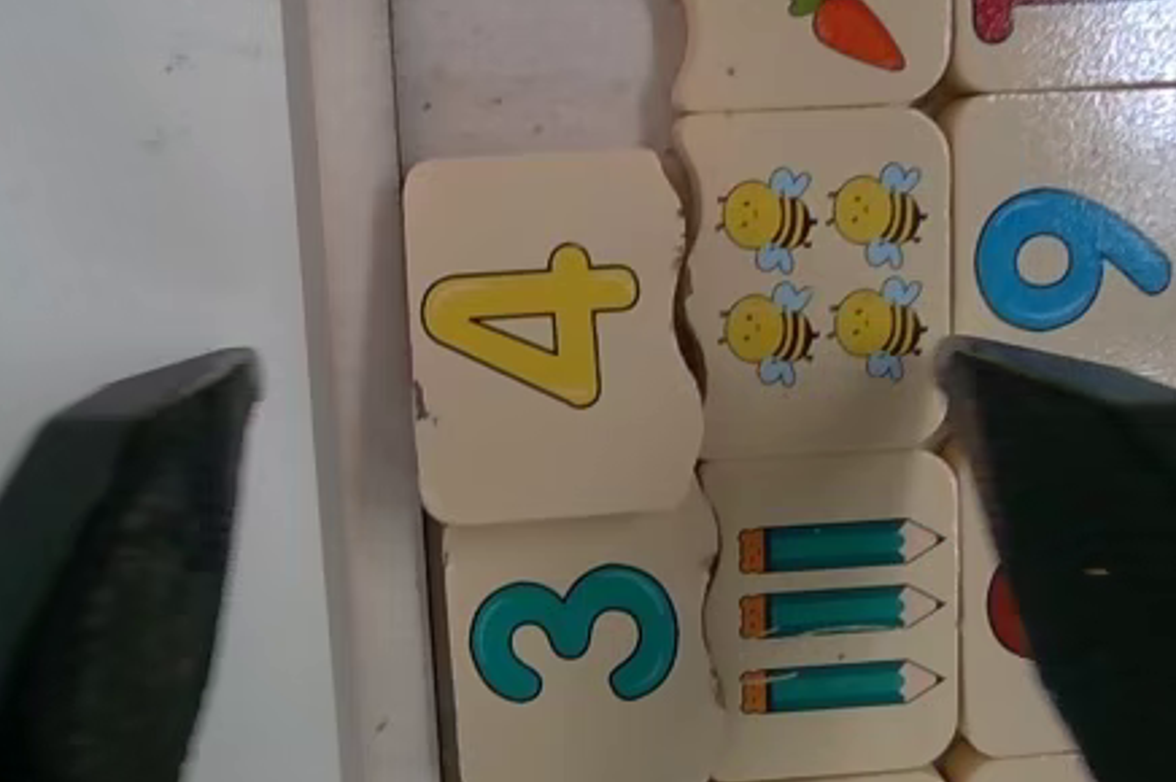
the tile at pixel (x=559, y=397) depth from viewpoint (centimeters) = 10.5
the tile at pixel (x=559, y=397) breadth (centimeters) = 2.6
